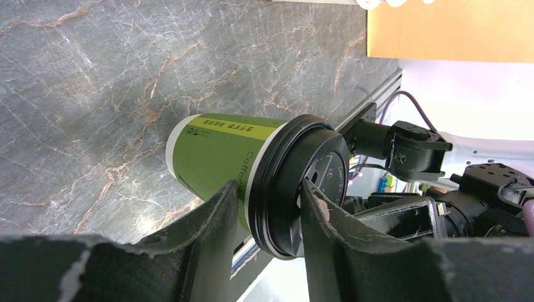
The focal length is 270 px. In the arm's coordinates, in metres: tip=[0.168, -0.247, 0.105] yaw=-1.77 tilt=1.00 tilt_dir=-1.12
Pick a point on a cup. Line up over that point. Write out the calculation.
Cup: at (214, 147)
Where the gripper would land: (176, 152)
Error right in the picture ≈ -0.002 m
Error up in the picture ≈ 0.014 m
Picture right, in the arm's axes = (cos(yaw), sin(yaw)) = (cos(-1.77), sin(-1.77)) = (-0.198, -0.980)
Picture up, in the arm's axes = (-sin(yaw), cos(yaw)) = (0.980, -0.198)
Move = error right · picture right + error up · picture up = -0.002 · (-0.198, -0.980) + 0.014 · (0.980, -0.198) = (0.014, -0.001) m
Goal = tip + move = (0.168, -0.247) + (0.014, -0.001) = (0.182, -0.248) m
Distance to move = √(0.014² + (-0.001)²) = 0.014 m
Lined up already (within 0.02 m)? 0.014 < 0.02, so yes
